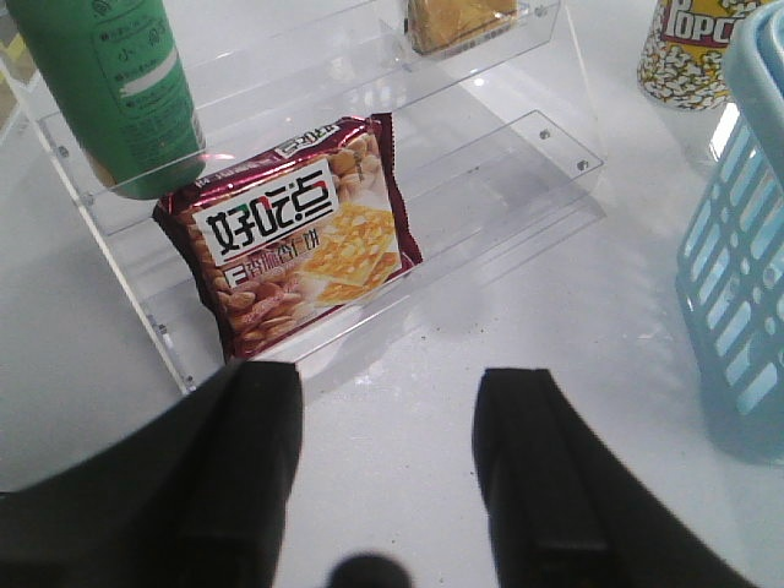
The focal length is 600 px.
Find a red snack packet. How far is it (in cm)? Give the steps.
Pixel: (300, 232)
Opposite edges: (196, 282), (396, 182)
Span in the image = sqrt((396 - 196)^2 + (282 - 182)^2) = 224 px
Real span ≈ 13.7 cm
Depth = focal length * real span / span in the image = 600 * 13.7 / 224 = 36.7 cm
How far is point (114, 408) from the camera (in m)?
0.38
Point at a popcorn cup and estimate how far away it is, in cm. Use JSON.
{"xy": [692, 49], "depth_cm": 51.0}
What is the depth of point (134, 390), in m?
0.39
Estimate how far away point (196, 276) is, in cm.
34.0
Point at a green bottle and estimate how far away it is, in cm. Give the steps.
Pixel: (112, 86)
Opposite edges: (60, 110), (178, 50)
Span in the image = sqrt((178 - 60)^2 + (110 - 50)^2) = 132 px
Real span ≈ 6.6 cm
Depth = focal length * real span / span in the image = 600 * 6.6 / 132 = 30.0 cm
